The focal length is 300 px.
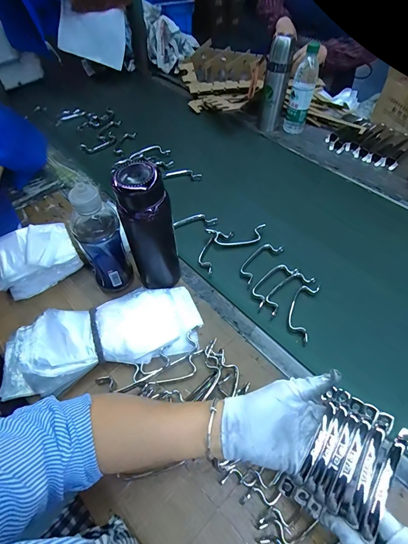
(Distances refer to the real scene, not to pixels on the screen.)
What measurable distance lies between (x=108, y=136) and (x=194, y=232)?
18.80 inches

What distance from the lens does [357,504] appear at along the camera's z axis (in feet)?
0.925

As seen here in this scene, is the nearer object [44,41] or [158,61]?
[44,41]

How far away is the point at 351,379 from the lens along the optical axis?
47.5 cm

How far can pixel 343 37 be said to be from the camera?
1104mm

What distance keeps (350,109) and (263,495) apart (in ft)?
3.506

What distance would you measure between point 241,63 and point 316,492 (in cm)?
131.6

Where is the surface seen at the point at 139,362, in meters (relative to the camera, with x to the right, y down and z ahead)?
(-0.101, 0.143, 0.474)

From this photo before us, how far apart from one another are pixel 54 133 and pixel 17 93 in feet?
1.207

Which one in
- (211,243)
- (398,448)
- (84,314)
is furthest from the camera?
(211,243)

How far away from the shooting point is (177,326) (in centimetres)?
51.1

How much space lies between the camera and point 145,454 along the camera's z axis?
0.335m

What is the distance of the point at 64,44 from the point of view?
1009 mm

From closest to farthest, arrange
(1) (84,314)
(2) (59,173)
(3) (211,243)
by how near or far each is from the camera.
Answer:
(1) (84,314) → (3) (211,243) → (2) (59,173)

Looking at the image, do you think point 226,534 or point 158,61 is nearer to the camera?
point 226,534

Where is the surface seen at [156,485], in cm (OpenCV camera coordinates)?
(-6.3, 28.3, 39.8)

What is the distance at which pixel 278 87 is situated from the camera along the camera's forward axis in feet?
2.826

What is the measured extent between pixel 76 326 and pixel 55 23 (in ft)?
3.364

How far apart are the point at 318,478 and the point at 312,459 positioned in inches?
0.64

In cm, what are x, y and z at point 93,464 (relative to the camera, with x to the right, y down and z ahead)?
(-12.0, 20.8, 32.5)

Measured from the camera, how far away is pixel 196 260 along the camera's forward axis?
60.5cm

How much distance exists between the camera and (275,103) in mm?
890

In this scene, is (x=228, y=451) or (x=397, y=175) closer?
(x=228, y=451)
